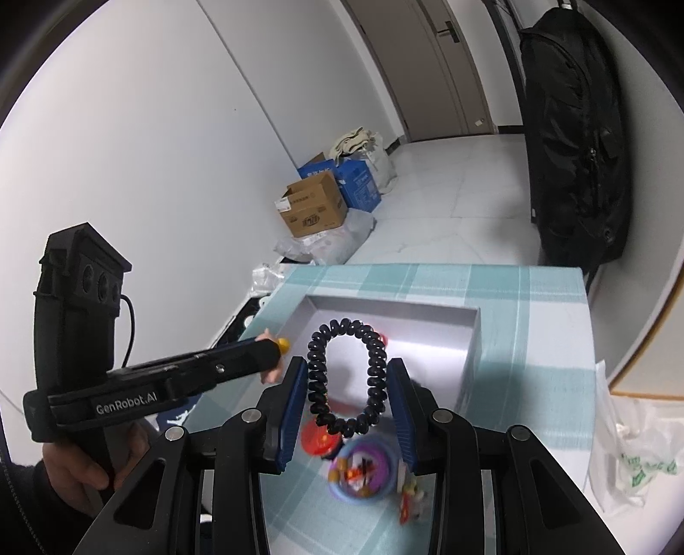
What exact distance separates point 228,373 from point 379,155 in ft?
5.19

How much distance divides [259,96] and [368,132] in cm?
63.9

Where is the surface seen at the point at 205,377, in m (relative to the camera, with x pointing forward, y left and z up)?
(0.113, 0.069, -0.049)

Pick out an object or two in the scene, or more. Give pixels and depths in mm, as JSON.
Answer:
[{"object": "small red-and-gold charm", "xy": [410, 499], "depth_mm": 133}]

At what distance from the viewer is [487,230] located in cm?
96.4

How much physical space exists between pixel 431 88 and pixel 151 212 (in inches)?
89.20

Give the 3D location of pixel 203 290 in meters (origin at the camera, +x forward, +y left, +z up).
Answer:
(1.010, 0.588, -0.048)

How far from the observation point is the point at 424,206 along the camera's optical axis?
1.28 metres

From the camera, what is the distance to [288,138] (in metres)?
1.30

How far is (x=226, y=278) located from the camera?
3.589 feet

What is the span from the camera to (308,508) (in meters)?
0.16

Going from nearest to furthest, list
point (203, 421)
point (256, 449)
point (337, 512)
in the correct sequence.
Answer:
1. point (256, 449)
2. point (337, 512)
3. point (203, 421)

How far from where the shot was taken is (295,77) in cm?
126.2

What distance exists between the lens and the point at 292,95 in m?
1.27

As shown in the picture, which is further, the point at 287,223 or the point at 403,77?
the point at 403,77

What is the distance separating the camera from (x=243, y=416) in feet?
0.24

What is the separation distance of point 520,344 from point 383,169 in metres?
1.52

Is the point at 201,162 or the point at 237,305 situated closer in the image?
the point at 201,162
